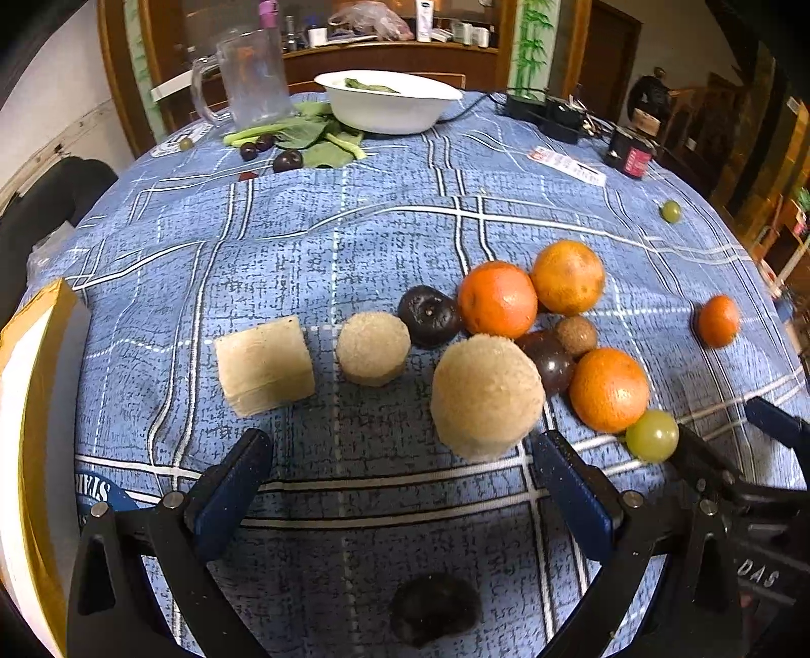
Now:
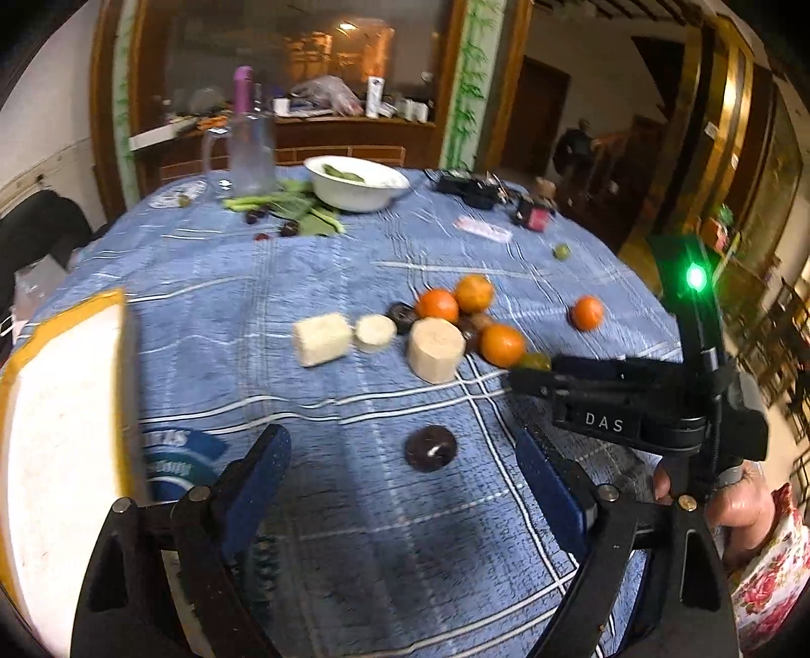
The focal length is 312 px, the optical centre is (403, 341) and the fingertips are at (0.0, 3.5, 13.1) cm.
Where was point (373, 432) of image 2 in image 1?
[341, 554]
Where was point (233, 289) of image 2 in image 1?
[183, 261]
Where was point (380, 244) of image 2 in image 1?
[415, 176]
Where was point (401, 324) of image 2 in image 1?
[425, 334]
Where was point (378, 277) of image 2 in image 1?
[402, 232]
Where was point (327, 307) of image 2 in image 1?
[305, 288]
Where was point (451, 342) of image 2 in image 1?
[515, 401]
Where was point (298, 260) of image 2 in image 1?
[284, 206]
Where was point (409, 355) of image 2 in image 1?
[433, 402]
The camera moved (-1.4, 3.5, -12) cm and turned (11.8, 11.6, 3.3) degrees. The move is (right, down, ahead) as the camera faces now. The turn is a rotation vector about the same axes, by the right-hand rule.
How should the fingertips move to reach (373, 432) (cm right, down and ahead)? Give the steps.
Same point in image 1: (341, 554)
Lens distortion: too large to triangulate
Depth by eye ≈ 18.5 cm
Right of the camera ≈ -1.8 cm
Down from the camera ≈ 5.6 cm
From the fingertips = (right, down, depth) − fingertips = (-1.8, 5.6, 18.5) − (0.0, 3.5, 13.1) = (-1.8, 2.1, 5.4) cm
Between the fingers? no
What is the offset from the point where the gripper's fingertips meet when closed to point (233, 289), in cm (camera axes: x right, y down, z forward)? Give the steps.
Same point in image 1: (183, 261)
Lens distortion: too large to triangulate
Depth by eye ≈ 25.1 cm
Right of the camera ≈ -15.5 cm
Down from the camera ≈ -4.7 cm
From the fingertips = (right, down, depth) − fingertips = (-15.5, -4.7, 25.1) − (0.0, 3.5, 13.1) = (-15.5, -8.2, 12.0) cm
Between the fingers? no
